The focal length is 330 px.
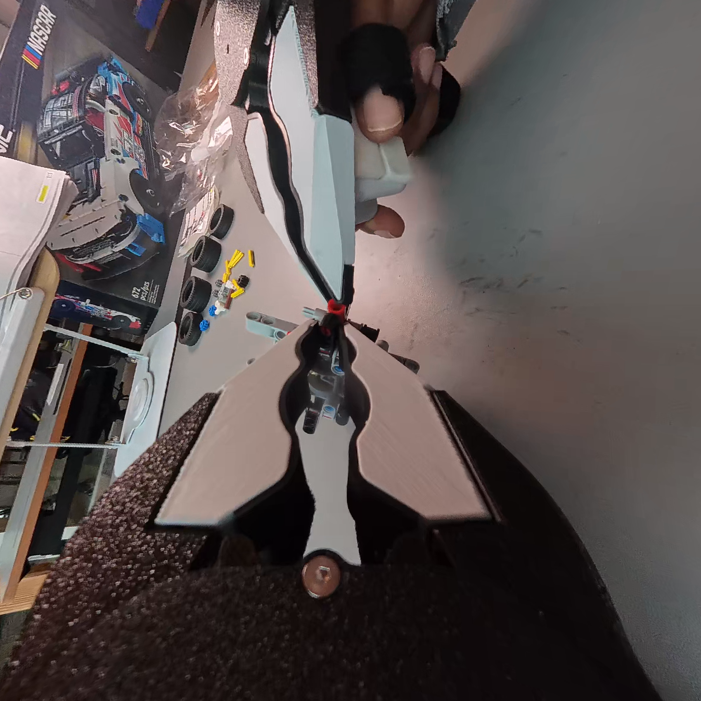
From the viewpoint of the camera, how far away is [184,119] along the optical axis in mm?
574

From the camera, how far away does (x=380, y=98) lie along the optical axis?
133 mm

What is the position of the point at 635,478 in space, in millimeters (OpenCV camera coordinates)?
(96, 43, 114)

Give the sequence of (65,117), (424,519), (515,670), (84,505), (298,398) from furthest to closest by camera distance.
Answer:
(84,505), (65,117), (298,398), (424,519), (515,670)

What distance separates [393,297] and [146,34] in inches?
126.97

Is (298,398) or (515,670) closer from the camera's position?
(515,670)

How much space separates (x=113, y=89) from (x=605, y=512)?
0.783 meters

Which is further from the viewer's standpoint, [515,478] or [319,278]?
[319,278]

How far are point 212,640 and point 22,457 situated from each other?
10.455 ft

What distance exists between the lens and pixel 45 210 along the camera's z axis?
0.404 m

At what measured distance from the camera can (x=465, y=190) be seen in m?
0.194

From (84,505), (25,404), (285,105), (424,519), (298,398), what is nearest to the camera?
(424,519)

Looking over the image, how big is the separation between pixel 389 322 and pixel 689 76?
15.4cm

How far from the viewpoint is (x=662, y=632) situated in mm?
101

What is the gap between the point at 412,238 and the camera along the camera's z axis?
21.2 cm

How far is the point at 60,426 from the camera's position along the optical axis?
4.362 ft

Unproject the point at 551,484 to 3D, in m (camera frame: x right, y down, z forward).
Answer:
(0.077, 0.052, 0.129)

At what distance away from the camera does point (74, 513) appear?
119.26 inches

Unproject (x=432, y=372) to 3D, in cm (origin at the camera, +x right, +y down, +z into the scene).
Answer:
(4.3, 1.2, 17.7)

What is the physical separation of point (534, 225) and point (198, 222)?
48.9 centimetres

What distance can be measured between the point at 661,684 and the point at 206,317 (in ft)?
1.444

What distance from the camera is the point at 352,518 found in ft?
0.565

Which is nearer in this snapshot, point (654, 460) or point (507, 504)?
point (507, 504)
